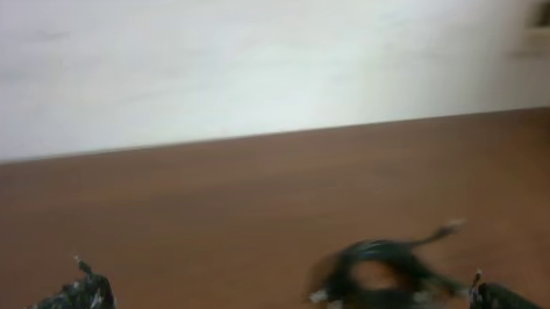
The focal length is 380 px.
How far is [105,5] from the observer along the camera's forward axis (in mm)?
521

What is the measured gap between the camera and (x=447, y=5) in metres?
0.697

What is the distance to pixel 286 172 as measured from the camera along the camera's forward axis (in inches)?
21.79

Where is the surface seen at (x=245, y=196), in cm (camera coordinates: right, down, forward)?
(-3.6, 5.5, 49.0)

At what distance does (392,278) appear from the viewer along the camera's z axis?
1.183 feet

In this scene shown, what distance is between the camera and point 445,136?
2.322 ft

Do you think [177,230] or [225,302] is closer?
[225,302]

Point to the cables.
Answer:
(385, 284)

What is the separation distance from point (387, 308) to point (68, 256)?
0.310 meters

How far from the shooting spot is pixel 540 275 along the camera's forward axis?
36.6 cm

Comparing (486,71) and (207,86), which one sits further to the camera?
(486,71)

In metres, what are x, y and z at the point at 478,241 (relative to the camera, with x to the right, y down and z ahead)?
(0.235, 0.100, 0.415)

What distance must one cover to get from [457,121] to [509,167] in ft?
0.710

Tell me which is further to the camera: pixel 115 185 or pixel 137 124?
pixel 137 124

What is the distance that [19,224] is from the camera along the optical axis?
1.395 feet

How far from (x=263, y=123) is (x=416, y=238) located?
34.9 cm

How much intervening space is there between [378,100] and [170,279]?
53.6 centimetres

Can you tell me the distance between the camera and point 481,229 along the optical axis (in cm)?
43.7
